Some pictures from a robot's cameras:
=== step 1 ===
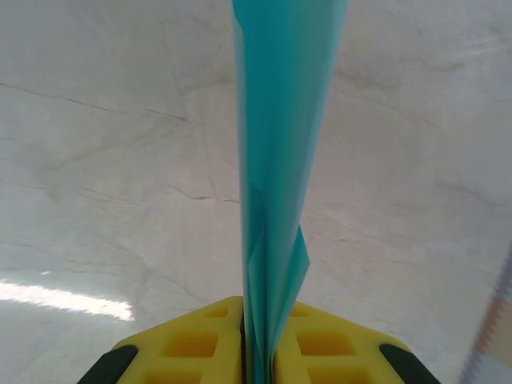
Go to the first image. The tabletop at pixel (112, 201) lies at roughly 0.19m from the camera.
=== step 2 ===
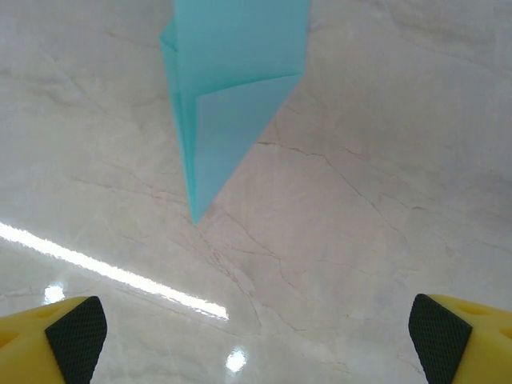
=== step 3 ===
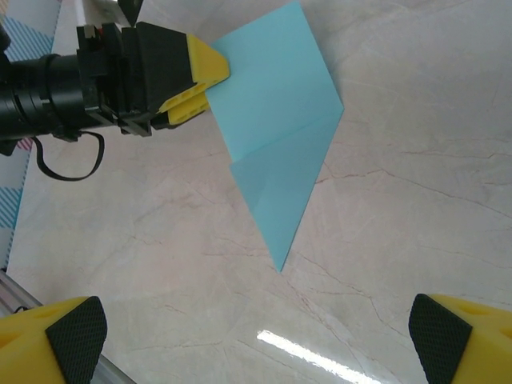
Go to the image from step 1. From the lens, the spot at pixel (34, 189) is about 0.17m away.
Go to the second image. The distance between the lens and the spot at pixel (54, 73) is 0.20m.
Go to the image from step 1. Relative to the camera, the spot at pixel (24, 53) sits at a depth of 0.16m.
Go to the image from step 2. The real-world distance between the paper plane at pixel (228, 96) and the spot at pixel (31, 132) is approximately 0.13m.
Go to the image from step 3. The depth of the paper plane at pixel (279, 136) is 0.26m.
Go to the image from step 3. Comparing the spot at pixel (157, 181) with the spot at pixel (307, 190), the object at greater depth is the spot at pixel (157, 181).
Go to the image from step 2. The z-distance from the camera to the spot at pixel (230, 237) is 0.24m.
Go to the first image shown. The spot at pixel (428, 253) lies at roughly 0.35m from the camera.
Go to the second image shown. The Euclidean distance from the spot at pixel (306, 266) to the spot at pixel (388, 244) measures 0.07m.
